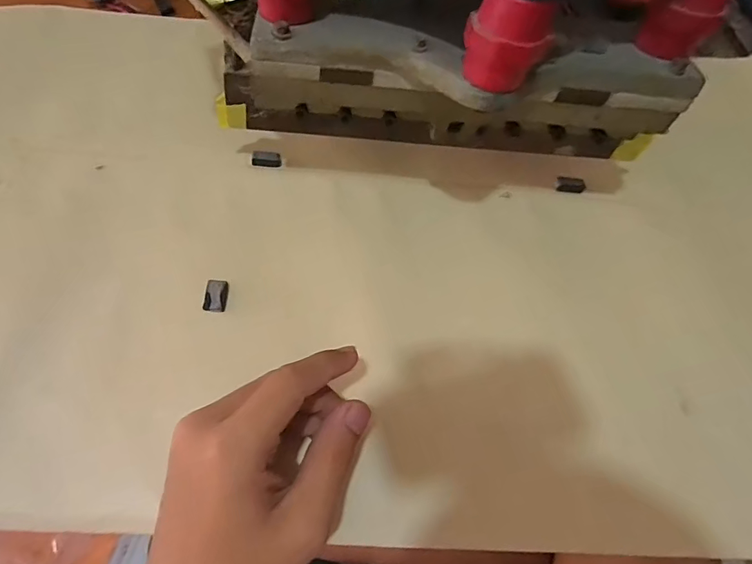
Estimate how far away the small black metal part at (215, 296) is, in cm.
30.7
